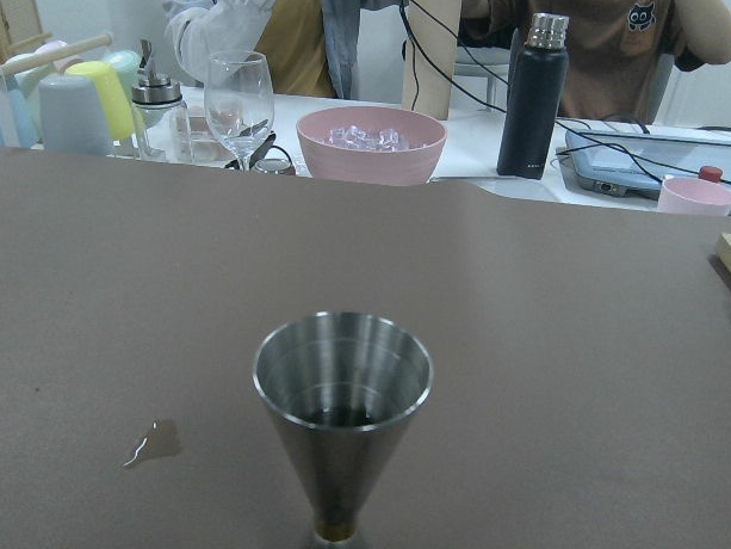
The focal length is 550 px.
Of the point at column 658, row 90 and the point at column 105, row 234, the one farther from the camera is the point at column 658, row 90.
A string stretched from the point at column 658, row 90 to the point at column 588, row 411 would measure 146 centimeters.
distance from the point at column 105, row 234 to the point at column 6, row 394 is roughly 18 centimeters
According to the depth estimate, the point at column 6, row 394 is 29 centimeters from the camera.
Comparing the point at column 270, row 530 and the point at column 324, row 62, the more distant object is the point at column 324, row 62.
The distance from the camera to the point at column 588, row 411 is 29 centimeters.
